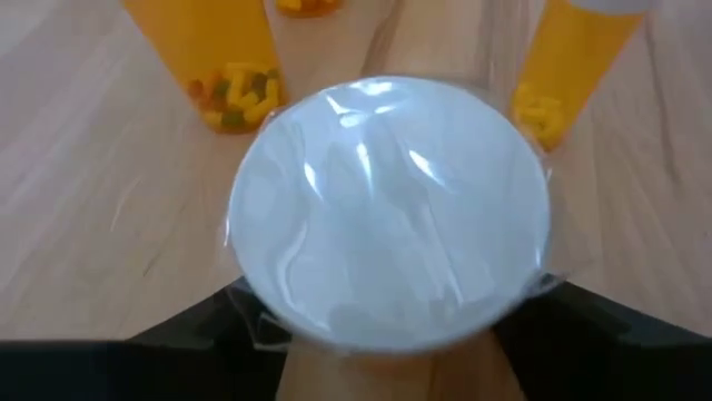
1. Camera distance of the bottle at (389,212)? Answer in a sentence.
The estimated depth of the bottle at (389,212) from the camera is 7.4 centimetres.
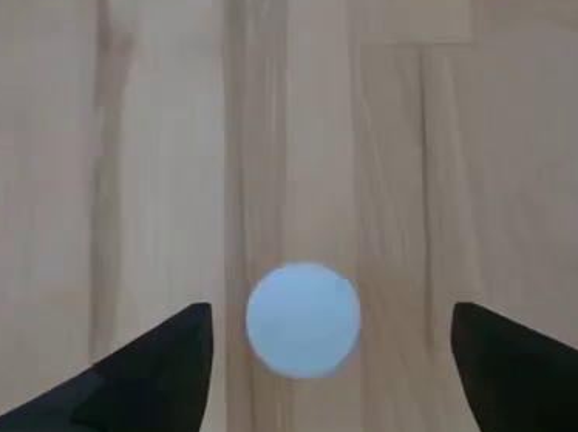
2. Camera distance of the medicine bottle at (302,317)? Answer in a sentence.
The estimated depth of the medicine bottle at (302,317) from the camera is 11.5 centimetres.
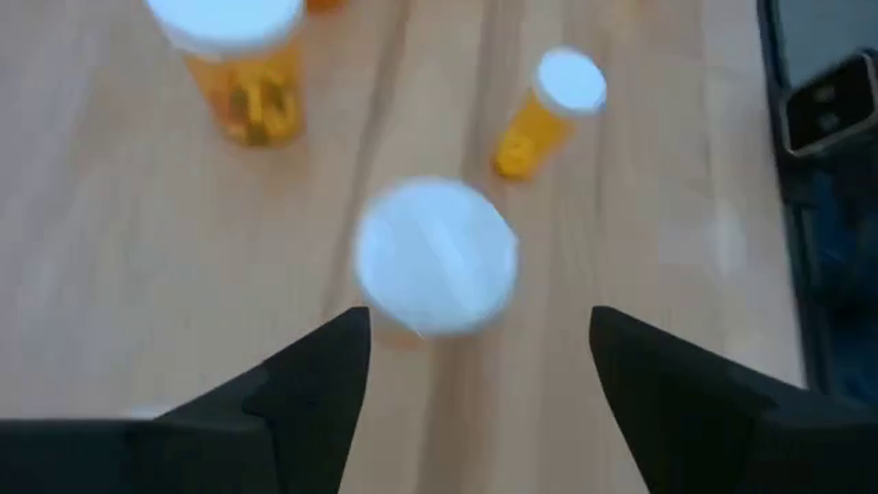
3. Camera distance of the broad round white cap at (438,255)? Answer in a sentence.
The estimated depth of the broad round white cap at (438,255) from the camera is 12.1 centimetres.
